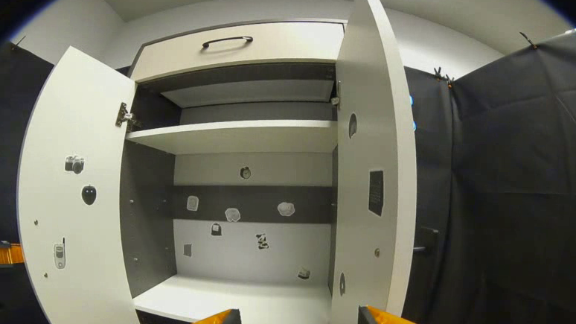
The straight-line distance between point <365, 70> and the dark handle seen at <226, 39> is thirty-six centimetres.
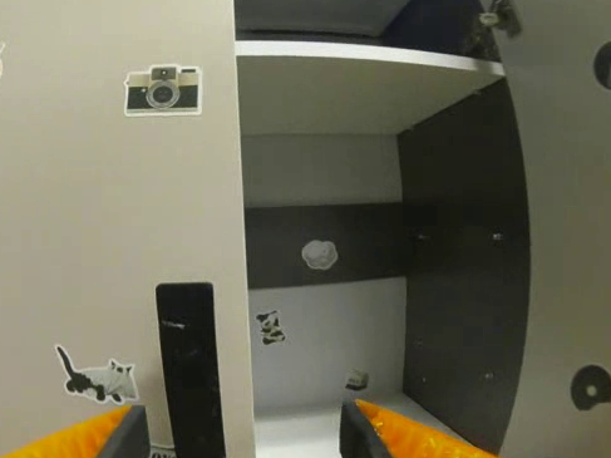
The straight-line distance between the slim black bar handle seen at <191, 379> and point <493, 208> is thirty-three centimetres.
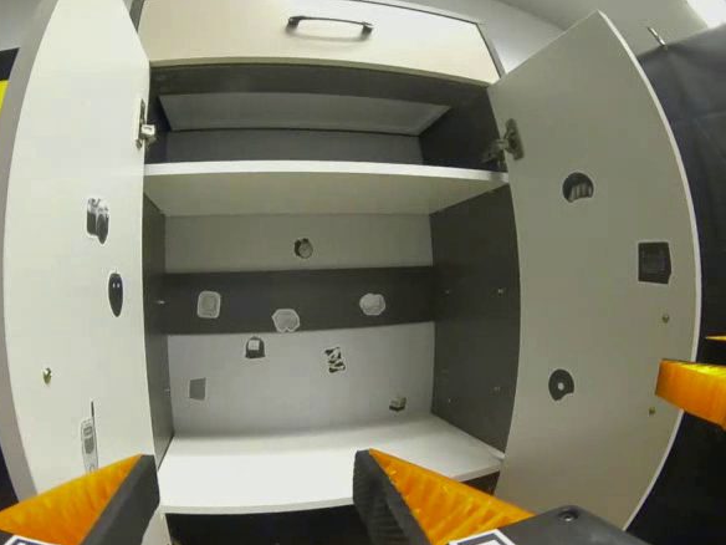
The straight-line distance between the shoe cabinet seen at <312, 293> and the drawer seen at <312, 31> is forty-seven centimetres.
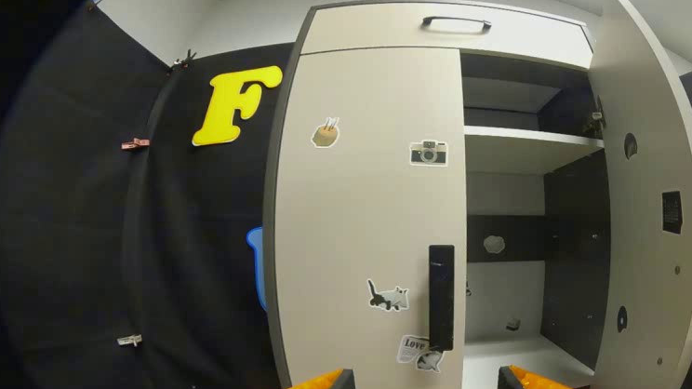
The straight-line distance between the handle seen at <455, 23> and the shoe cabinet seen at <379, 33> is thirteen centimetres.
